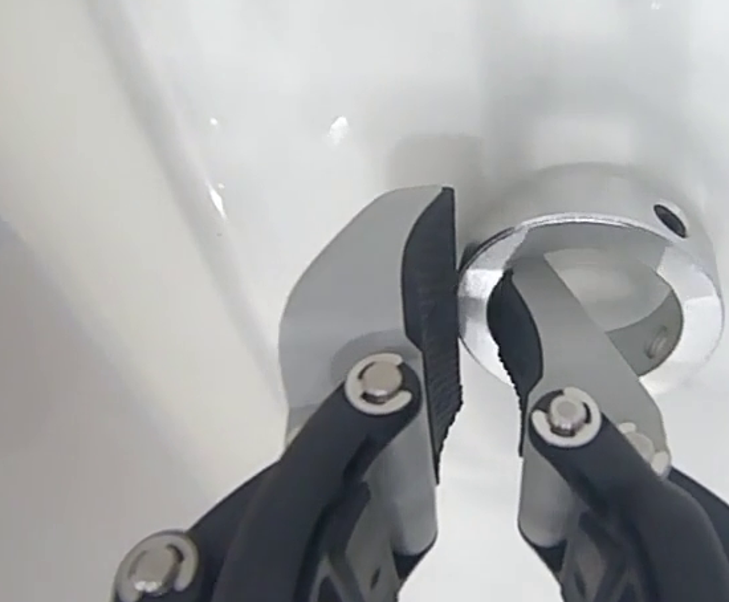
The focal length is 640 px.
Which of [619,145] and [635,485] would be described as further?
[619,145]

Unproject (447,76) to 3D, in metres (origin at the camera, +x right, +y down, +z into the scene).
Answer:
(0.013, -0.036, 0.100)

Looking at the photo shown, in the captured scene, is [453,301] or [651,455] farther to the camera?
[453,301]

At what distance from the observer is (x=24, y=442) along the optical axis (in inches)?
6.58

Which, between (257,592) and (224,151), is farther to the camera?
(224,151)

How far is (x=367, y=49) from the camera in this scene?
0.101 meters

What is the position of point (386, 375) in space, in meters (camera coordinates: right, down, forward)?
(0.003, 0.010, 0.089)

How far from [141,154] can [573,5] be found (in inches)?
3.50

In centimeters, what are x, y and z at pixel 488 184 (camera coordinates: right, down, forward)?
(2.2, -2.1, 11.1)

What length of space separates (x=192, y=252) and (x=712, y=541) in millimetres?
118

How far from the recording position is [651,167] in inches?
3.92

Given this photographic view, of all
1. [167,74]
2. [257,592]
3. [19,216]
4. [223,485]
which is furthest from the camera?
[223,485]

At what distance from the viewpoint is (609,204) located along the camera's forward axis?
10.1 cm

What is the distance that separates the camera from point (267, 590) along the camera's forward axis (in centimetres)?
7.2

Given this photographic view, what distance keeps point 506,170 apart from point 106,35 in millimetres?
74

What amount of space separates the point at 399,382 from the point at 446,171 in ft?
0.141

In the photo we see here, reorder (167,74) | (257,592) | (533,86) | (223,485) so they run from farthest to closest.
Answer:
1. (223,485)
2. (167,74)
3. (533,86)
4. (257,592)

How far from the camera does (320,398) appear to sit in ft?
0.315

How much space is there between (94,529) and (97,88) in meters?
0.120

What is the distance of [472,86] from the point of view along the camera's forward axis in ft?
0.327

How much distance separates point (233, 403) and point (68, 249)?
0.059 metres

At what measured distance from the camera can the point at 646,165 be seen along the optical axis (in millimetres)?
99

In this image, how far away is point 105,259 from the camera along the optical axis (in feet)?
0.521
